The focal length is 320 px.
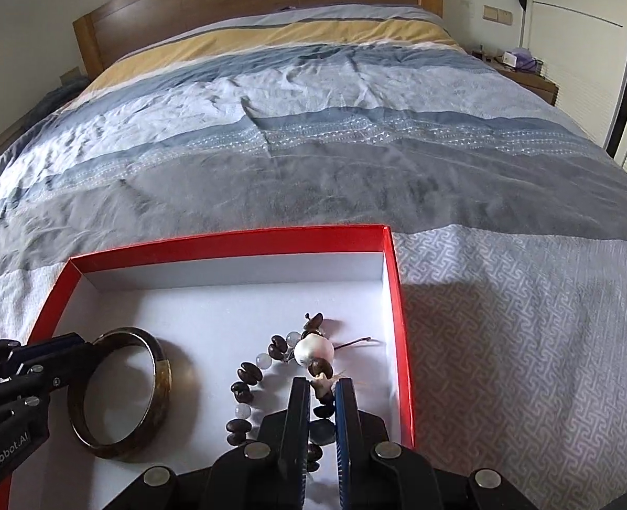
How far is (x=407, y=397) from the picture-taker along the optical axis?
95 millimetres

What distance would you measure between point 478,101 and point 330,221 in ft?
1.30

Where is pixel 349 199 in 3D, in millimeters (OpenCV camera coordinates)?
(25, -40, 229)

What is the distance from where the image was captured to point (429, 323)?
0.491 ft

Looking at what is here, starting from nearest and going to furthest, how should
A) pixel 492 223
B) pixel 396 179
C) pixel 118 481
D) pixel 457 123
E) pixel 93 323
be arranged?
pixel 118 481 < pixel 93 323 < pixel 492 223 < pixel 396 179 < pixel 457 123

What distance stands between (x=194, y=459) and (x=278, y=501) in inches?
3.35

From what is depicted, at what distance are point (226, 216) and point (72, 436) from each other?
0.596 ft

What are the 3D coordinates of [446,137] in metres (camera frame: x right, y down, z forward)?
(0.140, -0.130, 0.312)

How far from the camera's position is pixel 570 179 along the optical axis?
251mm

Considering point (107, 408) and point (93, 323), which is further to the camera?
point (93, 323)

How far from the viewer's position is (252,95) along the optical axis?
0.48 m

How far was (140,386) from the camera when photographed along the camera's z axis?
143mm

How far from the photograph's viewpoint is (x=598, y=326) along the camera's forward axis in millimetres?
134

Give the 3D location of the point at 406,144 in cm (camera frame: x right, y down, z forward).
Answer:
(8.9, -11.0, 29.6)

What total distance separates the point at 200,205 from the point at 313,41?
3.097 ft

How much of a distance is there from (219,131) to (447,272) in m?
0.33

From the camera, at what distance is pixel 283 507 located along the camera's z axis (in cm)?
5.5

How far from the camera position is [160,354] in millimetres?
145

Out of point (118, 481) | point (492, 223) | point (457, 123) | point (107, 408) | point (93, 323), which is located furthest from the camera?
point (457, 123)

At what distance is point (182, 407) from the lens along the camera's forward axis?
13.4 centimetres

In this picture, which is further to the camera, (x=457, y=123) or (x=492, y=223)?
(x=457, y=123)

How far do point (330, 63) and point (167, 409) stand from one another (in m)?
0.71

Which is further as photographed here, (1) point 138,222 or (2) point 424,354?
(1) point 138,222
